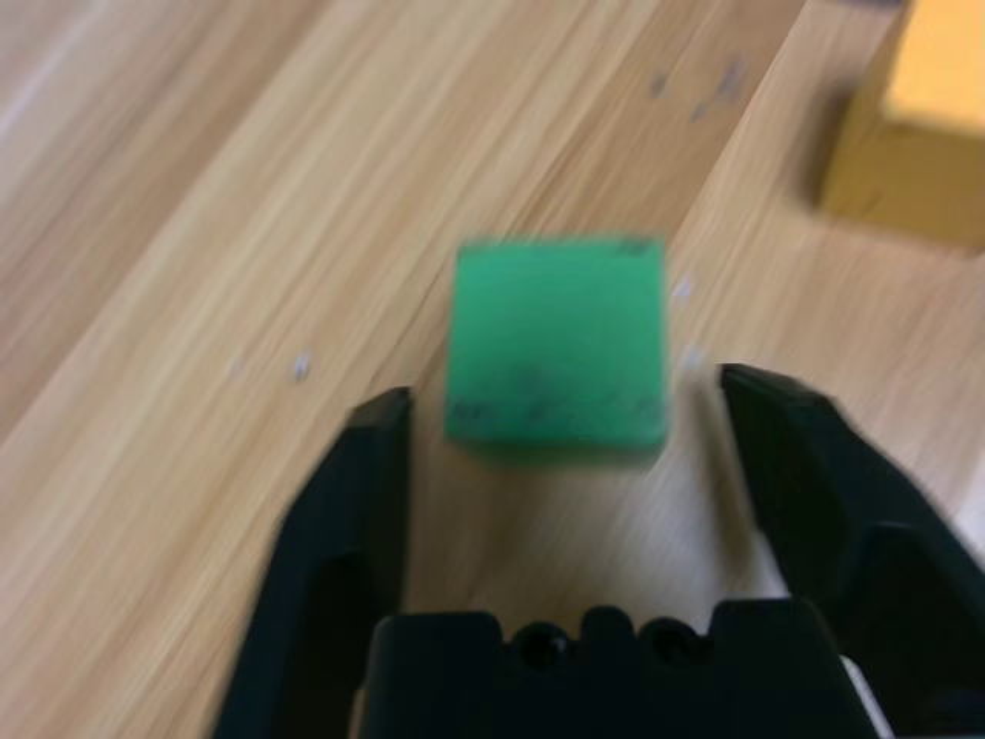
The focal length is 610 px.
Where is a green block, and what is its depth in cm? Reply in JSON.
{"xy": [556, 354], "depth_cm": 11.5}
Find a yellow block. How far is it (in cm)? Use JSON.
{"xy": [908, 162], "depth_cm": 12.4}
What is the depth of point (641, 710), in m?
0.055
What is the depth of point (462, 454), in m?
0.149
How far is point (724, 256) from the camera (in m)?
0.153
